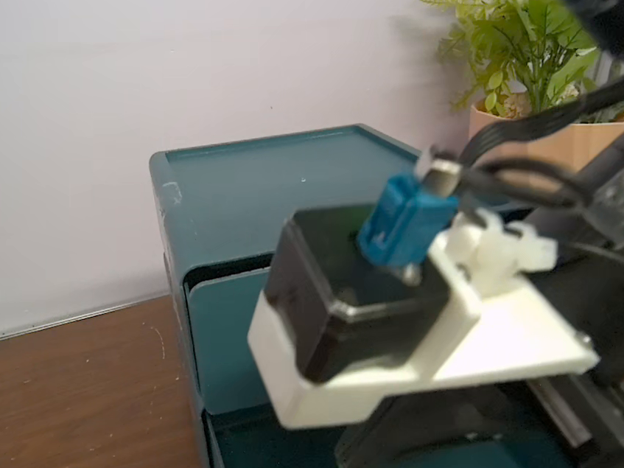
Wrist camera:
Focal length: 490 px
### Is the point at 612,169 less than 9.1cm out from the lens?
no

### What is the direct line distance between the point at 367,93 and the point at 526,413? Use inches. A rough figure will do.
about 24in

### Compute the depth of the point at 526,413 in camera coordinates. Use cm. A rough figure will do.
about 16cm

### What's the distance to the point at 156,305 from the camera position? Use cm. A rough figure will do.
about 60cm

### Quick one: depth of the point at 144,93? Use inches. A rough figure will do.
about 22in

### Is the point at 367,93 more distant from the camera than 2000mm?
no

